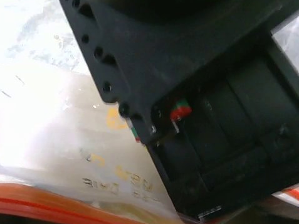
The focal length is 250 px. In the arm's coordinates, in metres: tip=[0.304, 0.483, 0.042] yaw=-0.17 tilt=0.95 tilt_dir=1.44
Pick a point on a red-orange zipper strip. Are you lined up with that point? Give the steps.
Red-orange zipper strip: pixel (48, 205)
Where the gripper would land if it went straight down: (154, 160)
Error right in the image ≈ -0.028 m
Error up in the image ≈ -0.012 m
Image right, in the arm's axes = (cos(yaw), sin(yaw)) = (cos(-0.17), sin(-0.17)) = (0.986, -0.169)
Image up, in the arm's axes = (-sin(yaw), cos(yaw)) = (0.169, 0.986)
Move = error right × image right + error up × image up = -0.028 × (0.986, -0.169) + (-0.012) × (0.169, 0.986) = (-0.030, -0.007) m
Target = tip + move = (0.304, 0.483) + (-0.030, -0.007) = (0.274, 0.476) m
Distance to move = √((-0.030)² + (-0.007)²) = 0.031 m
Lined up (within 0.02 m)? 0.031 ≥ 0.02, so no
